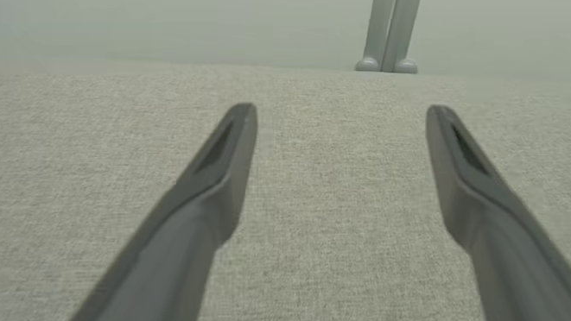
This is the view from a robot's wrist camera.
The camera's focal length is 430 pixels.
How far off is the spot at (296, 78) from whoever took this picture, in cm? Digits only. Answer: 35.8
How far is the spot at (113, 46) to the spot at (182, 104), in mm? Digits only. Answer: 422
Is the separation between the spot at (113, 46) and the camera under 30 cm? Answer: No
